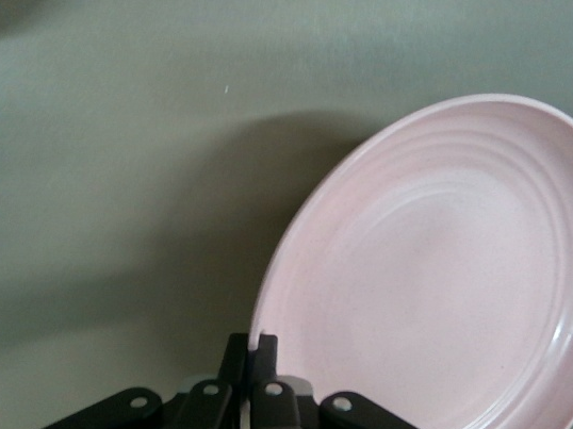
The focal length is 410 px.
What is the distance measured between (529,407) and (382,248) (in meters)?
0.125

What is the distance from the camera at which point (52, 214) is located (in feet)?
0.662

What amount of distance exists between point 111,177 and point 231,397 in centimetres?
13.2

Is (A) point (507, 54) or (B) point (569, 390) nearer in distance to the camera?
(B) point (569, 390)

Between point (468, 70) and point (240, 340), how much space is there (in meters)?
0.200

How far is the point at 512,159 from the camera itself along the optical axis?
17.5cm

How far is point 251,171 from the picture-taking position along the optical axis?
224mm

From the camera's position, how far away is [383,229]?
0.173m

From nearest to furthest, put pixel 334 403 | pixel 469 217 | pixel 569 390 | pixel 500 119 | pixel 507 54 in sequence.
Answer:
1. pixel 334 403
2. pixel 500 119
3. pixel 469 217
4. pixel 569 390
5. pixel 507 54

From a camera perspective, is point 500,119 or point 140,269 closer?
point 500,119

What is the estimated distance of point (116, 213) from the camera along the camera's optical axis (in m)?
0.211

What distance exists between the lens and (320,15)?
0.686ft

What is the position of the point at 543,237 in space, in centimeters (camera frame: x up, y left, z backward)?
(-1.1, -12.4, -19.9)

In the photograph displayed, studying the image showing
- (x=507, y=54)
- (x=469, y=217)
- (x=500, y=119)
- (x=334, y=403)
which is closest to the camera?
(x=334, y=403)

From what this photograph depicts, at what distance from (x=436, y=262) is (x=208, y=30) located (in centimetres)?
15.2

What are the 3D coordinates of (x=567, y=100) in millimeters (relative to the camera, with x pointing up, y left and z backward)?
(74, -181, -268)

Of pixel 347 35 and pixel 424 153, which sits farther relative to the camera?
pixel 347 35

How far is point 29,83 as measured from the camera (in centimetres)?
18.2

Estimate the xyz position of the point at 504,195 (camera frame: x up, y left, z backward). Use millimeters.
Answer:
(9, -98, -186)

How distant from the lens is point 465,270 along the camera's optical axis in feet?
0.638

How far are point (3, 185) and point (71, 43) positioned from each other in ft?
0.244

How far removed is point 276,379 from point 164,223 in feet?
0.399

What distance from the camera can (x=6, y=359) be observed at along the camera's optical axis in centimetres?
21.8
